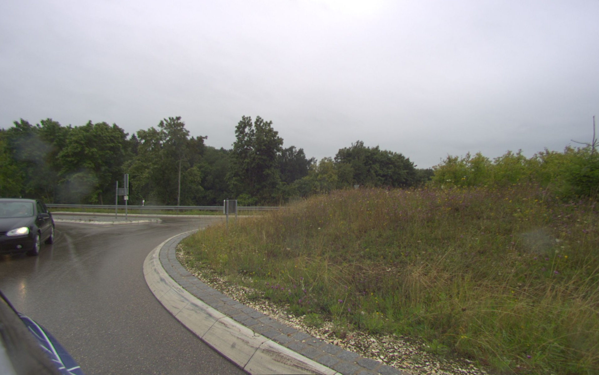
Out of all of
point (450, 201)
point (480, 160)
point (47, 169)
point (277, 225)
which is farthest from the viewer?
point (47, 169)

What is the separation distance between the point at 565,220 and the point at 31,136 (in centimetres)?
5513

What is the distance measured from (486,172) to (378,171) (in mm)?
46400

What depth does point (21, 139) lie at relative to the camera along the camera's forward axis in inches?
1681

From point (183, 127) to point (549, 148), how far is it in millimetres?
36726

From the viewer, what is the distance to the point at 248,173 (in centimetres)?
4155

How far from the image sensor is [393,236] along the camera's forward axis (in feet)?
20.7

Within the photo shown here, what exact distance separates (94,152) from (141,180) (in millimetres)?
7301

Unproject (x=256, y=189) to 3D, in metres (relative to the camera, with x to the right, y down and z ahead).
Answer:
(-4.56, 0.31, 37.27)

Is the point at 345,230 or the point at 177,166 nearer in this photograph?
the point at 345,230

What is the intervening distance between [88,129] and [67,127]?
731 cm

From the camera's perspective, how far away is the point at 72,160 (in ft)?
132

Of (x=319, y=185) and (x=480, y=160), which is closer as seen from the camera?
(x=480, y=160)

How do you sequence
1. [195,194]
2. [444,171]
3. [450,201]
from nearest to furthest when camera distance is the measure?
[450,201], [444,171], [195,194]

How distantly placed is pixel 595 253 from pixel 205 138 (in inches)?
1743

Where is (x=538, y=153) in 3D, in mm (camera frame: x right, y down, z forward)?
(8495, -1127, 10863)

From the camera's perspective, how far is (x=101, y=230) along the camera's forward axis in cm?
1518

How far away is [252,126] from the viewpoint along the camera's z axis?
39508 millimetres

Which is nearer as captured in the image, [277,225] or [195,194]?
[277,225]

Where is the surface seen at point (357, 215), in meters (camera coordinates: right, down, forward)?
(1.68, 0.76, 8.32)

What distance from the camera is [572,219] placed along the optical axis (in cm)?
532

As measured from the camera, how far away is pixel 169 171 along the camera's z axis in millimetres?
42911

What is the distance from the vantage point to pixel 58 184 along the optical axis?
4581 centimetres
